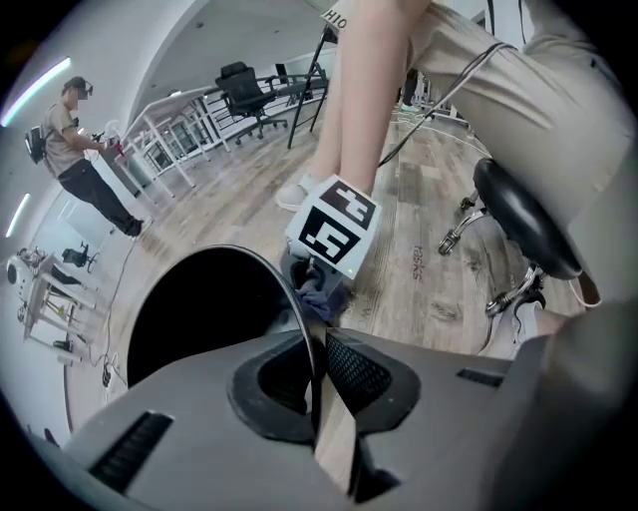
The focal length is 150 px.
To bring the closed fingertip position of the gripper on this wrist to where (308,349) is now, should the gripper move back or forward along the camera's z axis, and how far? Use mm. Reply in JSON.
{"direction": "back", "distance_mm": 25}

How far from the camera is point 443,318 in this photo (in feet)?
0.848

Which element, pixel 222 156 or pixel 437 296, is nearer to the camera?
pixel 437 296

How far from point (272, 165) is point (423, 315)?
1.009 m

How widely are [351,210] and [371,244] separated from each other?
0.288m

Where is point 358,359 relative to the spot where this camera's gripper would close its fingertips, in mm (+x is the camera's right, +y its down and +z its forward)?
(12, 2, -41)

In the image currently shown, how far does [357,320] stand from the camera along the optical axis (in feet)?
0.975

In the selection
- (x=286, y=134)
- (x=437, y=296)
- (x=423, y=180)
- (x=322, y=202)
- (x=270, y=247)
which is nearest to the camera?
(x=322, y=202)

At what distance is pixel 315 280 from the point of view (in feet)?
0.788

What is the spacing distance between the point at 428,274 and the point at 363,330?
8.14 inches

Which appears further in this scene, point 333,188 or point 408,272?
point 408,272

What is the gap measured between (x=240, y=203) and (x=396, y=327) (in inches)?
30.00

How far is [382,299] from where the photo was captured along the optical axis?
0.311 metres

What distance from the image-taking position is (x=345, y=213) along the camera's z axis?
0.410ft

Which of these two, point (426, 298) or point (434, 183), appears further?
point (434, 183)

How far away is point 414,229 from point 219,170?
145.8cm

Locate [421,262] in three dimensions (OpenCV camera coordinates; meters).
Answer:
(0.255, 0.021, 0.339)

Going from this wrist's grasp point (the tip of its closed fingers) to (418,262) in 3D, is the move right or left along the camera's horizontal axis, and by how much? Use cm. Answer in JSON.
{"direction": "right", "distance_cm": 23.9}

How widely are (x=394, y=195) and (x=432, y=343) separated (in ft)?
1.555

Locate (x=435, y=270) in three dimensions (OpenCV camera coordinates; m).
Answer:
(0.285, 0.040, 0.320)

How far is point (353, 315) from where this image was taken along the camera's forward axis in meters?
0.305

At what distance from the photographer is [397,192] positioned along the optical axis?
0.498 metres

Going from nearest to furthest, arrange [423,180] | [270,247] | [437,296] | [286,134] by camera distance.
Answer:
[437,296]
[270,247]
[423,180]
[286,134]

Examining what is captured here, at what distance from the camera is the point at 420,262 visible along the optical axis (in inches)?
13.36

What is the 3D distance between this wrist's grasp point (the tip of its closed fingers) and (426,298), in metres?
0.295

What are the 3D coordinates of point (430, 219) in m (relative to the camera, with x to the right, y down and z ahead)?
(0.347, -0.113, 0.408)

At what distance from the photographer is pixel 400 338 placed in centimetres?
26.0
